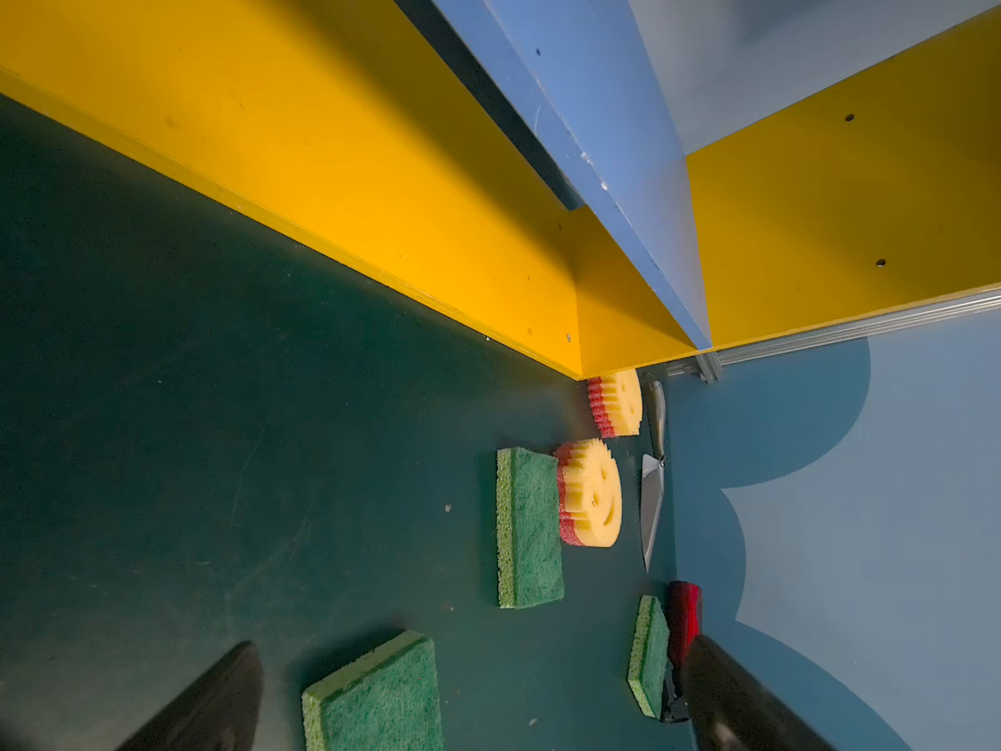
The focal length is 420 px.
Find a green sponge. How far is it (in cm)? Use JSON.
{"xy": [375, 705], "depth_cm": 20.5}
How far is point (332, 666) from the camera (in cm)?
21.3
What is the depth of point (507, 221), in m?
0.386
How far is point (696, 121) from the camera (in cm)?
49.0
